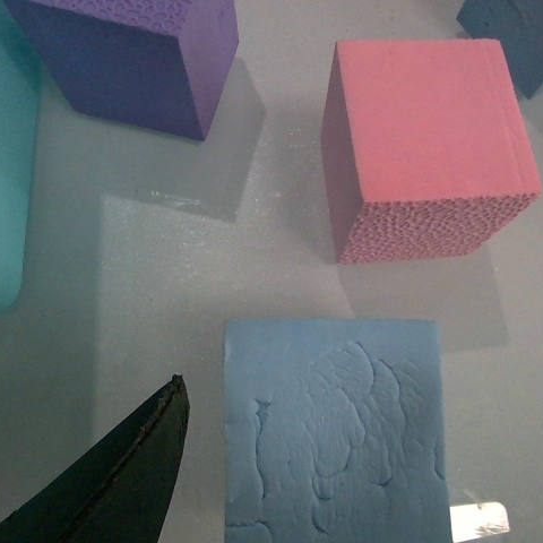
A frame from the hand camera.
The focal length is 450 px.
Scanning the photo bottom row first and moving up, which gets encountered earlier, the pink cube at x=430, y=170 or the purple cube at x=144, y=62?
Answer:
the pink cube
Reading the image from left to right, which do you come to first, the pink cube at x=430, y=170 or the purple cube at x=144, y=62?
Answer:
the purple cube
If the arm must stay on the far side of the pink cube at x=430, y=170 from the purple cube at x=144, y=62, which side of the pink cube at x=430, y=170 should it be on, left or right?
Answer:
right
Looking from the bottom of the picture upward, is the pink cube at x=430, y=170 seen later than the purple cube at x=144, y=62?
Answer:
no
